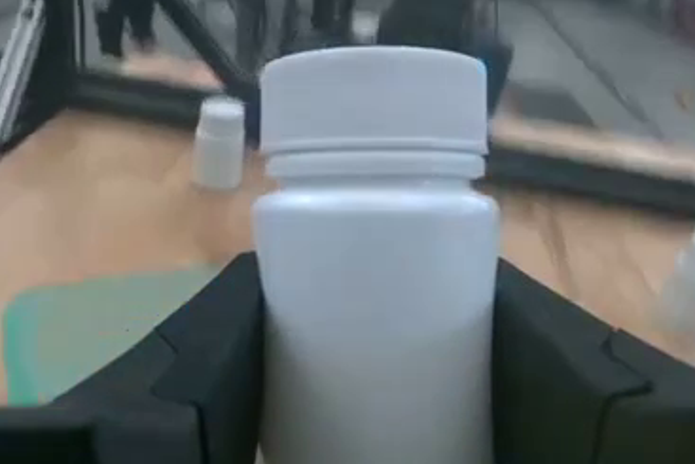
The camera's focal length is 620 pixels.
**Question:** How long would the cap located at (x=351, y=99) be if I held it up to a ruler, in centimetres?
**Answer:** Best guess, 3 cm.

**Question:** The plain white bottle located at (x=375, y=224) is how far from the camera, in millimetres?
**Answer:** Roughly 81 mm.

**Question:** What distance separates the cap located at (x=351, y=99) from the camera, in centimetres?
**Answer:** Looks like 8 cm.

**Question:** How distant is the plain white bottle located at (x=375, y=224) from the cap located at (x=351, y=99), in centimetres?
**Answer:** About 2 cm.

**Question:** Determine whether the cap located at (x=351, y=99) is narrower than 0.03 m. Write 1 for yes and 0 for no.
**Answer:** 1

